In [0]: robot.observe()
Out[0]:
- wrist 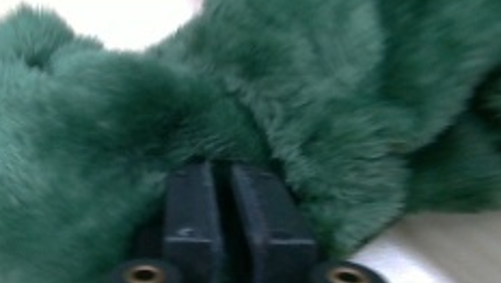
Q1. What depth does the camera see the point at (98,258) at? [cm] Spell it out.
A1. eight centimetres

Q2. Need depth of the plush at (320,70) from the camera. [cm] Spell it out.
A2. eleven centimetres

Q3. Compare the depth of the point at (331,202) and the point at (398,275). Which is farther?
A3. the point at (398,275)

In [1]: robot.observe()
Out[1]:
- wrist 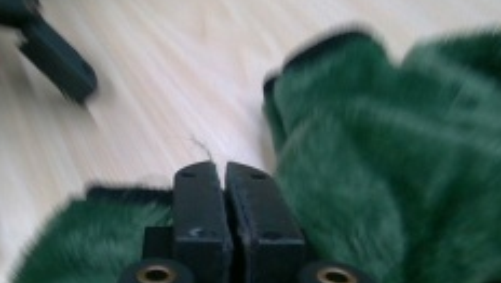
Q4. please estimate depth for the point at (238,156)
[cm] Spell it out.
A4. twenty centimetres

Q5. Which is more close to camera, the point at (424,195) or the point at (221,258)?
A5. the point at (221,258)

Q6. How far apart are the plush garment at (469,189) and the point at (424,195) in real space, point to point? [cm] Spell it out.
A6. one centimetre

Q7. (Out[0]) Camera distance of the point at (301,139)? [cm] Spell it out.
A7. ten centimetres

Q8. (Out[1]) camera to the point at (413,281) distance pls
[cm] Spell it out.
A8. twelve centimetres

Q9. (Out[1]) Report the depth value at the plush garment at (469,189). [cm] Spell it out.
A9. thirteen centimetres

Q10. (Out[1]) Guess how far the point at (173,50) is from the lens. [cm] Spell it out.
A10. twenty-four centimetres

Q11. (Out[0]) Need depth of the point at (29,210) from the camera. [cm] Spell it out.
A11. eight centimetres

